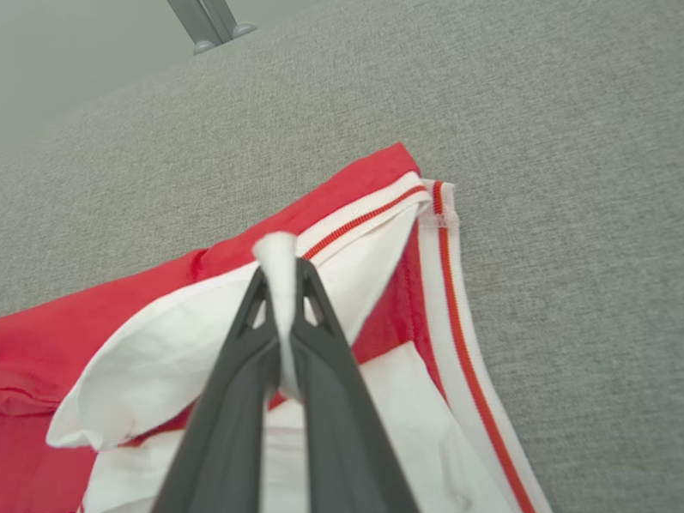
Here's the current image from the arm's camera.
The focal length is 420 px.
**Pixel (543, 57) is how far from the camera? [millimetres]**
220 millimetres

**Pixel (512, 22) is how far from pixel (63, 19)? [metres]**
0.623 metres

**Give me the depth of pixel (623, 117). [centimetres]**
19.3 centimetres

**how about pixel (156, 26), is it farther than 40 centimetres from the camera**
yes

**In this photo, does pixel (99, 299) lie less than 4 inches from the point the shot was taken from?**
no

